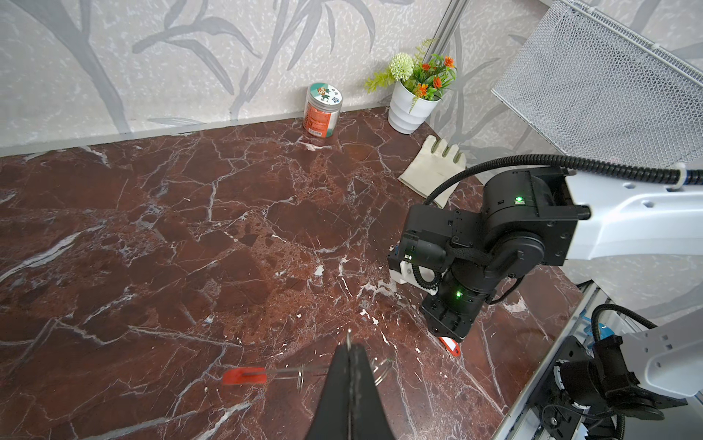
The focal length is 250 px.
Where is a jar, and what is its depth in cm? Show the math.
Location: (323, 103)
Edge pixels: (305, 108), (339, 112)
Size in pixels = √((339 − 305)² + (112 − 108)²) = 34 px
True size ≈ 7.8 cm
Distance = focal length × true size ÷ size in pixels = 250 × 7.8 ÷ 34 = 57.4 cm
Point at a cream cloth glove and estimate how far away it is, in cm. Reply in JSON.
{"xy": [433, 167], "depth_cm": 67.7}
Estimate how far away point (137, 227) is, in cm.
38.2
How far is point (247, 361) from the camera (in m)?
0.33
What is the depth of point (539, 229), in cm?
20.5
